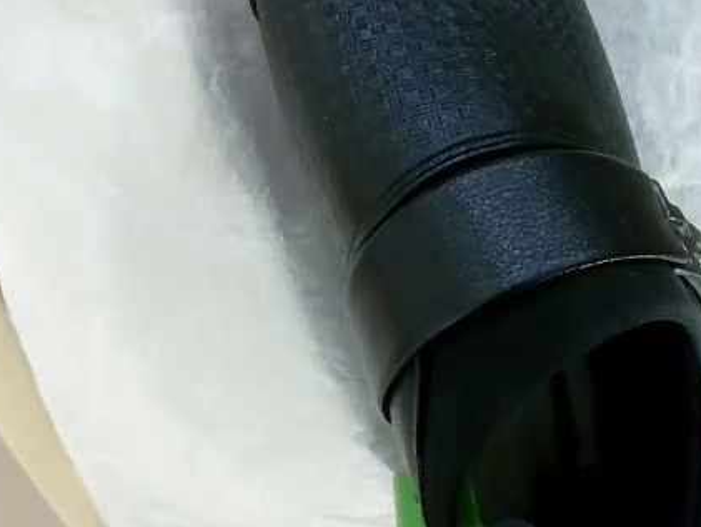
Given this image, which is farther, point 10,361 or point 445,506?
point 10,361

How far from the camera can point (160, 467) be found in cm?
27.3

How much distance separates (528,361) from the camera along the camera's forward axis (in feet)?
0.301

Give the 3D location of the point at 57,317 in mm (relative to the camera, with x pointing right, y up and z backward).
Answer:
(-147, -25, -279)

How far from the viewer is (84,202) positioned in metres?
0.219

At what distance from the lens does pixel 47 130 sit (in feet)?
0.694

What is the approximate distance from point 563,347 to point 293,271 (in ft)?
0.331

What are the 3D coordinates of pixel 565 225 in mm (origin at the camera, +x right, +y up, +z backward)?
(35, 6, -94)

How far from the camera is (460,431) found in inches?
3.77

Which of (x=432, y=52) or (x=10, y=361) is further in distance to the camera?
(x=10, y=361)

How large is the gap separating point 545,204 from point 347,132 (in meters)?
0.040

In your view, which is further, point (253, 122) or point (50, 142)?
point (50, 142)

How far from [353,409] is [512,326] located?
109 millimetres

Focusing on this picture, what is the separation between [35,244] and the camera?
0.840ft

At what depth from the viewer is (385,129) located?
0.355 feet

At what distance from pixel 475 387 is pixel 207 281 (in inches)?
4.84

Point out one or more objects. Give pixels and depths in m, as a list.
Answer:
- shoe [443, 109]: 0.104 m

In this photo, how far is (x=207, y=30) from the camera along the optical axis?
15.7 centimetres
